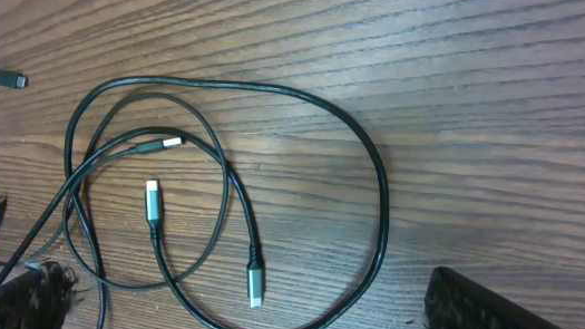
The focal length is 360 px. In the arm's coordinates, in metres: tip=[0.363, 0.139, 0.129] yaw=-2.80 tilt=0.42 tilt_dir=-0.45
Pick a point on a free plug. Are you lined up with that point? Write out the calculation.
Free plug: pixel (152, 200)
Going straight down, the gripper lands at: (320, 180)
Gap right in the image ≈ -0.118 m
Gap up in the image ≈ -0.023 m
Image right, in the arm's axes = (cos(yaw), sin(yaw)) = (cos(-2.80), sin(-2.80)) = (-0.942, -0.335)
Image up, in the arm's axes = (-sin(yaw), cos(yaw)) = (0.335, -0.942)
Move = gap right × image right + gap up × image up = -0.118 × (-0.942, -0.335) + (-0.023) × (0.335, -0.942) = (0.103, 0.061) m
Target = tip + move = (0.363, 0.139) + (0.103, 0.061) = (0.466, 0.200) m
Distance to move = √(0.103² + 0.061²) = 0.120 m
Lined up (within 0.02 m)? 0.120 ≥ 0.02, so no
